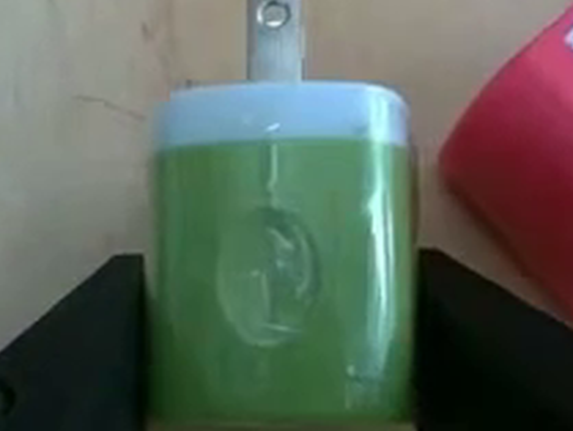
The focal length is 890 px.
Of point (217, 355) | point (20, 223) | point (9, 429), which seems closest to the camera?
point (9, 429)

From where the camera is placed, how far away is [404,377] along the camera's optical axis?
92 mm

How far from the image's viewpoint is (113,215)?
0.120 metres

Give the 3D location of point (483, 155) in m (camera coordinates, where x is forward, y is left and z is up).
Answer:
(0.107, -0.023, 0.007)

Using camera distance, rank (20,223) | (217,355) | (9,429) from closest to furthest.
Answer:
(9,429) < (217,355) < (20,223)

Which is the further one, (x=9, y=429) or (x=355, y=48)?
(x=355, y=48)

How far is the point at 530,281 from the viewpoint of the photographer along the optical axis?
0.398 ft

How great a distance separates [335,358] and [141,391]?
21 mm

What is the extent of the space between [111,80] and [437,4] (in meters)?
0.049

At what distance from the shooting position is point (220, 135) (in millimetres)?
92

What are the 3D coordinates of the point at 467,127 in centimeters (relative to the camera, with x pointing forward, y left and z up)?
(10.5, -2.1, 1.0)

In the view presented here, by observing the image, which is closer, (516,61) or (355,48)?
(516,61)

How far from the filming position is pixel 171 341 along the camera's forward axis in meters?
0.092

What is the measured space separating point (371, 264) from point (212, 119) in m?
0.022

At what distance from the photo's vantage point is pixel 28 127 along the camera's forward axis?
122mm

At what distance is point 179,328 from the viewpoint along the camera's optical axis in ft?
0.300

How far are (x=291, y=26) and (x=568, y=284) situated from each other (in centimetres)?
4.6

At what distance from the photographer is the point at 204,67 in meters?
0.127

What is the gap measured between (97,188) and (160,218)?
30mm

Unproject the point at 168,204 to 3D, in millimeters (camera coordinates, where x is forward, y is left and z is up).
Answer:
(93, 13, 1)

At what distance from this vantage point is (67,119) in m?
0.123

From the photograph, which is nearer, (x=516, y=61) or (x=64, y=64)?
(x=516, y=61)

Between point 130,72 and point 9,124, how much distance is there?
0.061 ft
